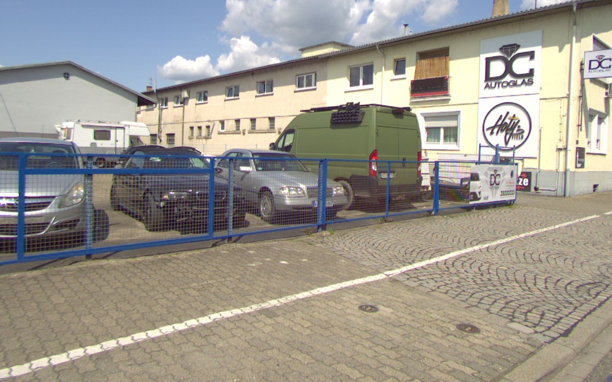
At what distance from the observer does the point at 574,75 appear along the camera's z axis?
17236mm

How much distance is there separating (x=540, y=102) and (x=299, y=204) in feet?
46.8

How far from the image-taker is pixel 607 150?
798 inches

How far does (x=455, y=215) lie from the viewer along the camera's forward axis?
35.2ft

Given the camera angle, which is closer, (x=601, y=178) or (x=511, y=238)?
(x=511, y=238)

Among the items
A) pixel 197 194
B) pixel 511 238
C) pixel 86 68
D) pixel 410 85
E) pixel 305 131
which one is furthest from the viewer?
pixel 86 68

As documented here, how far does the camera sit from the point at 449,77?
20.6 meters

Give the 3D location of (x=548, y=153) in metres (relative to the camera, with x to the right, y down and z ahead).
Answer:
(9.70, -1.50, 18.09)

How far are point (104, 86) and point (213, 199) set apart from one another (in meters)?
30.4

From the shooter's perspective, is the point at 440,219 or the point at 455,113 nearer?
the point at 440,219

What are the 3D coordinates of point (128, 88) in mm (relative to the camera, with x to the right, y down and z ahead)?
(-13936, -7766, 32761)

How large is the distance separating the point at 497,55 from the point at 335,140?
473 inches

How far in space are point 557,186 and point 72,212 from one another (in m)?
17.9

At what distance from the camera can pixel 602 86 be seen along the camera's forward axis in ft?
62.9

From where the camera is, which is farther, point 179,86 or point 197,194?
point 179,86

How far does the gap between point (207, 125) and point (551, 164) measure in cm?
2663

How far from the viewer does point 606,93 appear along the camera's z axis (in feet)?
64.4

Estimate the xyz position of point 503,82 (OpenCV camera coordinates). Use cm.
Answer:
(853, -455, 1909)

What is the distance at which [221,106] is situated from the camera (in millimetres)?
34862

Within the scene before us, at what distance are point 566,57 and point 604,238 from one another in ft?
38.3

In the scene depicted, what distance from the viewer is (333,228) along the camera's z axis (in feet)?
26.5

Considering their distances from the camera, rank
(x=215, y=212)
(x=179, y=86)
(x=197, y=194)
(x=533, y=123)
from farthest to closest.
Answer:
(x=179, y=86) → (x=533, y=123) → (x=215, y=212) → (x=197, y=194)

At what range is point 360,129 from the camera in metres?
10.5
